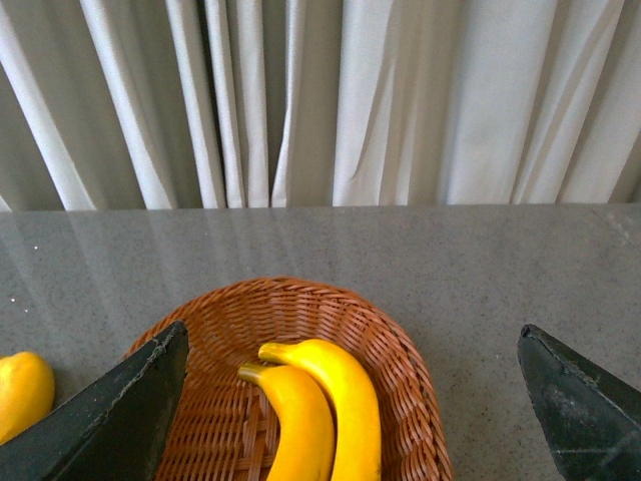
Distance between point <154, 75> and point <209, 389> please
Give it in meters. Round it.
~0.45 meters

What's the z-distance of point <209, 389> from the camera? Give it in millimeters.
~345 millimeters

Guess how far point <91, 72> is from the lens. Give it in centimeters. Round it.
~57 centimeters

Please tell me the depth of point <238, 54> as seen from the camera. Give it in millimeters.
~514 millimeters

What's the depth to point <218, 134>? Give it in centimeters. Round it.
~60 centimeters

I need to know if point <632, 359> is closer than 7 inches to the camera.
no

